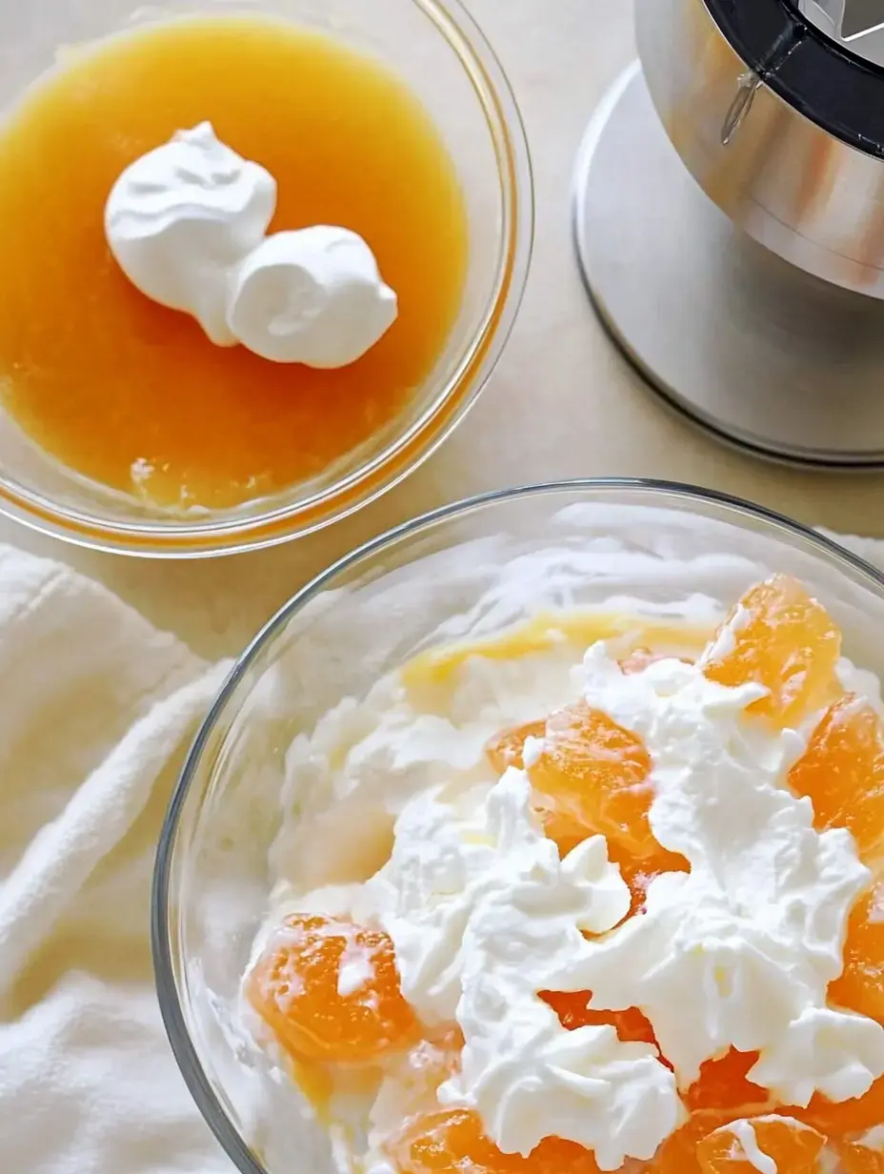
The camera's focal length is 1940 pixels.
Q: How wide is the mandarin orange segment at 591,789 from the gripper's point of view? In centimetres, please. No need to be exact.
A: 3 cm
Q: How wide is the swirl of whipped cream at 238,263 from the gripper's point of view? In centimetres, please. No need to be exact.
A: 4 cm
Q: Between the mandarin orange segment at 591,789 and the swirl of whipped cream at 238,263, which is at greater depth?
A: the swirl of whipped cream
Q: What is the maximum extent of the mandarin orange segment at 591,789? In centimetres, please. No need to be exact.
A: 4 cm
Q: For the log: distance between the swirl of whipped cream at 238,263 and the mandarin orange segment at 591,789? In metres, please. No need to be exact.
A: 0.16 m
